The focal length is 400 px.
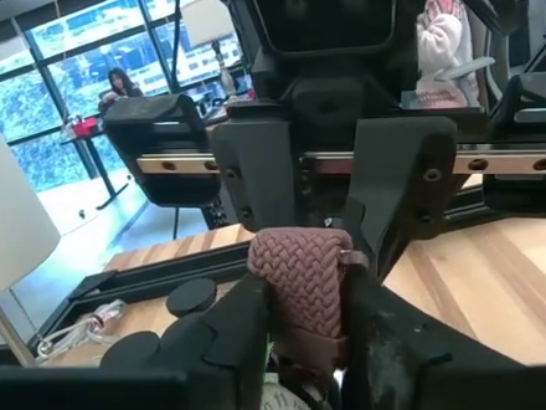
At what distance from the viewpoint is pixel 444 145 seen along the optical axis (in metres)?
0.121

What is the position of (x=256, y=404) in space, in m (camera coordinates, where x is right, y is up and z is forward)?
(-0.003, -0.038, 0.075)

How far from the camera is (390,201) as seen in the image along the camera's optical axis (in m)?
0.123

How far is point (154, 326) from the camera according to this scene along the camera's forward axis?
0.503 metres

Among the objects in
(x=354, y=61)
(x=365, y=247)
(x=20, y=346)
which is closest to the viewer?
(x=365, y=247)

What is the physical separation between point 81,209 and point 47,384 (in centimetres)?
468.8

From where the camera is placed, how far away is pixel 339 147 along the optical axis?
0.497ft

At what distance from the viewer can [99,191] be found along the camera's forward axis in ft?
14.406

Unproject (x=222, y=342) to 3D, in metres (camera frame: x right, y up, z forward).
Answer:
(-0.008, -0.022, 0.065)

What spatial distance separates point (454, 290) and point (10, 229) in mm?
409

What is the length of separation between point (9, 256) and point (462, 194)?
0.523m

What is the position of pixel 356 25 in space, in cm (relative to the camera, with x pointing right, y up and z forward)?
(2.8, 6.0, 13.5)

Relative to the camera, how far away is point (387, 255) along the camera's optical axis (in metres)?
0.135

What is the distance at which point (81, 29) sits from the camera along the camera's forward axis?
392.5 cm

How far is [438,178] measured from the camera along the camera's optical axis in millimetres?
130

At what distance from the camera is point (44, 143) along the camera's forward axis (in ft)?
13.964

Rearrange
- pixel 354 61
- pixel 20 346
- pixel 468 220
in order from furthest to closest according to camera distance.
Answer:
pixel 468 220, pixel 20 346, pixel 354 61

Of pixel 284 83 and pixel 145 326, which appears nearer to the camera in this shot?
pixel 284 83

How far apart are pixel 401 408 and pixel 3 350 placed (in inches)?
21.84

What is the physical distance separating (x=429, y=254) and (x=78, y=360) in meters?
0.411

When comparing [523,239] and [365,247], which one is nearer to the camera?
[365,247]

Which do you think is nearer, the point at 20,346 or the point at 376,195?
the point at 376,195

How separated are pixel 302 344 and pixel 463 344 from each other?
0.130 feet
